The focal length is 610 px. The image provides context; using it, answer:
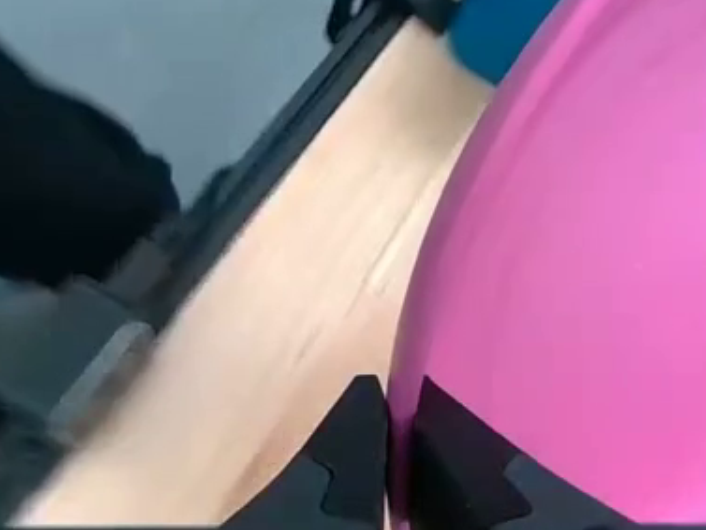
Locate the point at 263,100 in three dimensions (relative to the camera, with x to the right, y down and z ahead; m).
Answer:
(-0.040, -0.073, 0.272)

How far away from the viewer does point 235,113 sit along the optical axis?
265mm

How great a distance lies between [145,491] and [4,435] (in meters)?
0.051

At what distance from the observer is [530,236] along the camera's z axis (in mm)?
119

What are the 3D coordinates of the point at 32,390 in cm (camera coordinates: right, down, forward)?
(-8.9, 3.5, 16.5)

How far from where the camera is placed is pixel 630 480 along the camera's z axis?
153 millimetres

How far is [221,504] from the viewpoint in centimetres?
21.1

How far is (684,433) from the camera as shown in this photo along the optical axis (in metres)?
0.160

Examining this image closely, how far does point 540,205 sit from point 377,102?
184 mm

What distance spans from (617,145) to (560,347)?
4.3 cm

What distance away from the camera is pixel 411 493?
0.092 meters

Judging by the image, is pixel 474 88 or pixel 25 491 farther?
pixel 474 88

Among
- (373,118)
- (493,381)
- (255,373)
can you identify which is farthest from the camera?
(373,118)

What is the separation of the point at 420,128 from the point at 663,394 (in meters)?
0.174

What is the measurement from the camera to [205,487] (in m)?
0.211

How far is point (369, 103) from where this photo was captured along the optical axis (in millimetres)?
287

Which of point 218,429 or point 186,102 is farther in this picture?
point 186,102

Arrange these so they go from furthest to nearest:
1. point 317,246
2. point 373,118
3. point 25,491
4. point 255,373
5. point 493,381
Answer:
point 373,118
point 317,246
point 255,373
point 25,491
point 493,381

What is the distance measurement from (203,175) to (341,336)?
0.285 feet

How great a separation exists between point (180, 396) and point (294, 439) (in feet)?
0.149

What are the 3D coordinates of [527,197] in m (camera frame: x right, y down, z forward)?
(0.033, -0.013, 0.116)

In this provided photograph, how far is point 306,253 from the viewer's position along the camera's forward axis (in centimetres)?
25.2

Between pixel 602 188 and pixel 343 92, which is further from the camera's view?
pixel 343 92
